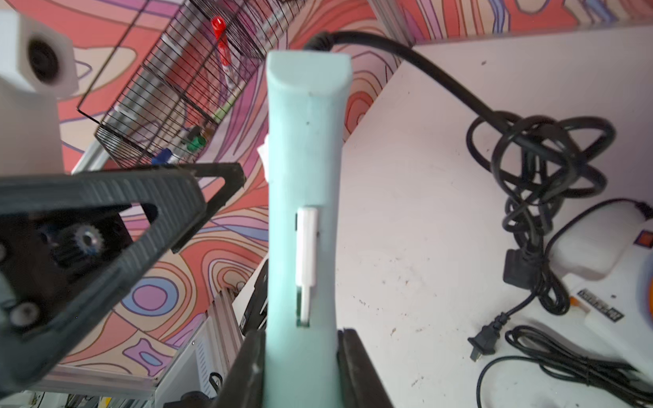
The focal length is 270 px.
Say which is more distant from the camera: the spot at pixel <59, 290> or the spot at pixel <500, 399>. The spot at pixel <500, 399>.
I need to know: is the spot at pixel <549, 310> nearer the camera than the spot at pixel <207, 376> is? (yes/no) Yes.
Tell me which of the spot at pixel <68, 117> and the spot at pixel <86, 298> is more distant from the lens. The spot at pixel <68, 117>.
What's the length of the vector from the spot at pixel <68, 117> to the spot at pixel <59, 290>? Approx. 45.3 cm.
